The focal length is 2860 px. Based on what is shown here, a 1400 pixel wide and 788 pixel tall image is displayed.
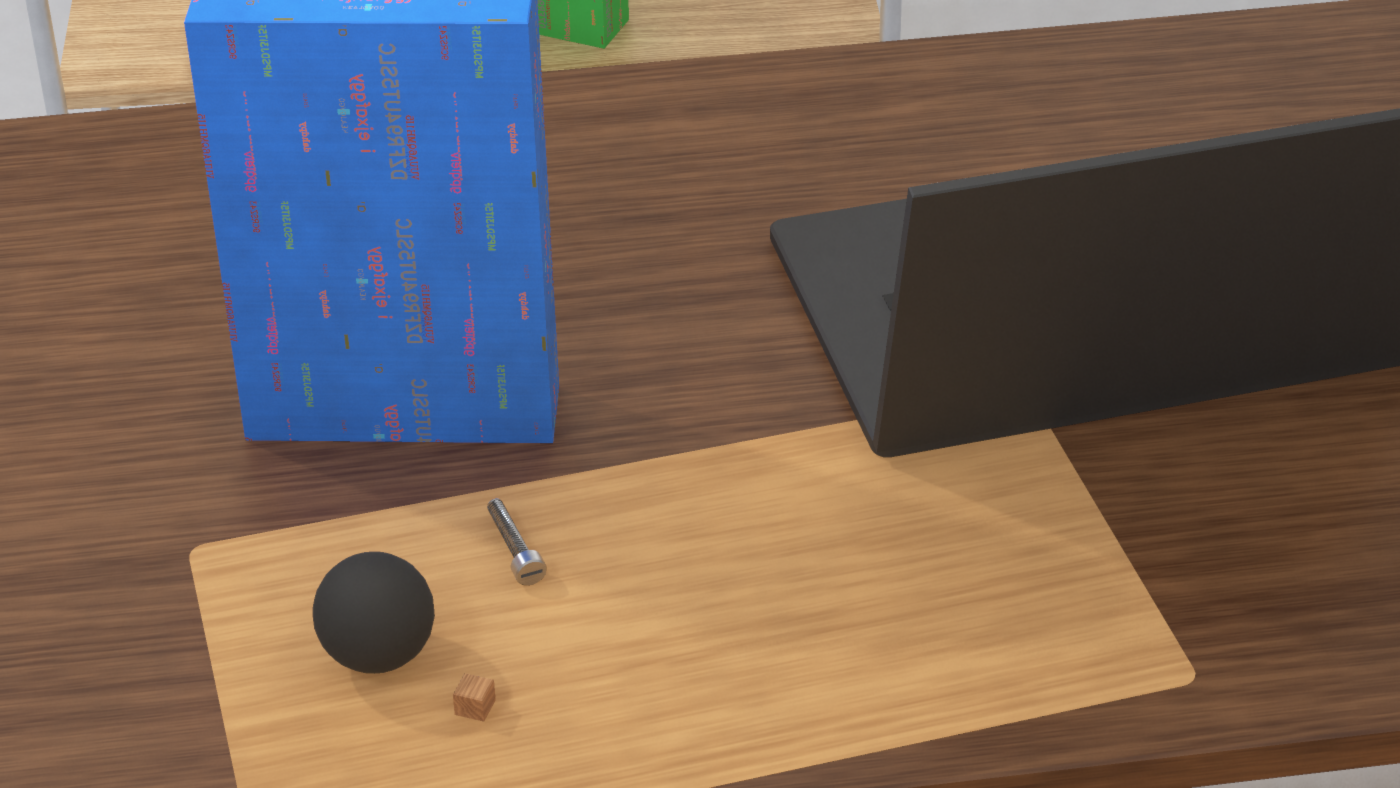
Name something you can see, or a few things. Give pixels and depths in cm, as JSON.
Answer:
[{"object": "ball", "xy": [373, 612], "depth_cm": 153.8}, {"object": "block", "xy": [474, 697], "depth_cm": 154.2}]

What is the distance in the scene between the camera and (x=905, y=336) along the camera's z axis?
1.633 m

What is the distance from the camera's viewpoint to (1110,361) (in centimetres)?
170.1

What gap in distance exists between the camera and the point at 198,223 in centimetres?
192.2

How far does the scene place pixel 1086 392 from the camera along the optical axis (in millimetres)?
1719

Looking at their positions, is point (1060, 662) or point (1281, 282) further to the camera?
point (1281, 282)

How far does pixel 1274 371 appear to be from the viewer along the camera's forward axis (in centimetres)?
175.2

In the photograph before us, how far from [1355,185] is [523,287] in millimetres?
480

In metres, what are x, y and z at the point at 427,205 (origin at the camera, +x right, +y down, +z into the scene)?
(-0.155, -0.107, 1.628)

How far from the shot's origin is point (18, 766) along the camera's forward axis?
5.021ft

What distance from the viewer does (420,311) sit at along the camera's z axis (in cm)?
167.5

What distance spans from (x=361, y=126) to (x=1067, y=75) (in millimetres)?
647

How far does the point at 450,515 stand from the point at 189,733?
0.719 ft

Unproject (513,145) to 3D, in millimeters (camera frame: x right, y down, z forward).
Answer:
(-104, -139, 1601)

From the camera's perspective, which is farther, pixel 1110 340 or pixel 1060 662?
pixel 1110 340

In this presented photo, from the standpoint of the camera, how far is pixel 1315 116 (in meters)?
2.005

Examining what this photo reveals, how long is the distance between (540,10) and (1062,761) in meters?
1.421
